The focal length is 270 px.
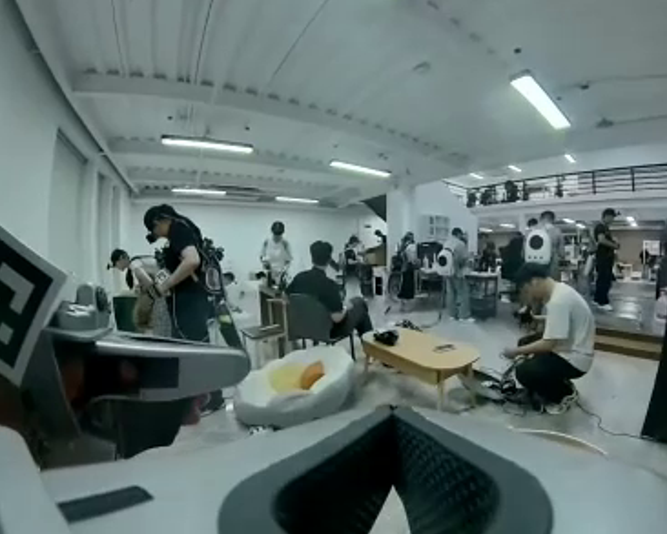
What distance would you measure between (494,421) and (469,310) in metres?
3.070

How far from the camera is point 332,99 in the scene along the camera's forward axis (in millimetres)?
3045

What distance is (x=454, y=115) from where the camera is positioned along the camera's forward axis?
3111 millimetres

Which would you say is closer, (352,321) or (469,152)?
(352,321)

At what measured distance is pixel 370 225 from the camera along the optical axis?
6.380 metres

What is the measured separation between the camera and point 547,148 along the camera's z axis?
3.183 metres

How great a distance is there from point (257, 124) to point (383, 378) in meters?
3.675

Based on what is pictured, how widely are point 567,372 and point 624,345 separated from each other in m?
1.852

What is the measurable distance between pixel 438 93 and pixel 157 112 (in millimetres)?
3444

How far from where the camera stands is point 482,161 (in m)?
4.252

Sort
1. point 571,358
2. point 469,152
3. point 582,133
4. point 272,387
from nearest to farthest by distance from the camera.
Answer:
point 571,358
point 272,387
point 582,133
point 469,152

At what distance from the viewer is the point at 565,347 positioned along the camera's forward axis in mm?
1430

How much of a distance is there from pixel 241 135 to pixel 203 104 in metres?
1.341

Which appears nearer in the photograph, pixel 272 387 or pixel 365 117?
pixel 272 387

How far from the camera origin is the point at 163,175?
5.783m

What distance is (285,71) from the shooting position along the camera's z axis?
2.522 meters

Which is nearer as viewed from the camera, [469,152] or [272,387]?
[272,387]

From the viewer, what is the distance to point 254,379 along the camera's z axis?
6.907ft

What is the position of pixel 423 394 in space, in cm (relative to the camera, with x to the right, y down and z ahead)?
(72.0, 107.2, 207.6)

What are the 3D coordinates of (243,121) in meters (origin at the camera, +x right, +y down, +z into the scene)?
(-1.297, -1.988, 3.624)

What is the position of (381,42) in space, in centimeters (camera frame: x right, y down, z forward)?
(32.4, -193.3, 199.5)

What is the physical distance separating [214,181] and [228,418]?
5380 millimetres

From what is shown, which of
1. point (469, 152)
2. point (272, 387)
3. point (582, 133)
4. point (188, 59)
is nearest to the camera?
point (272, 387)
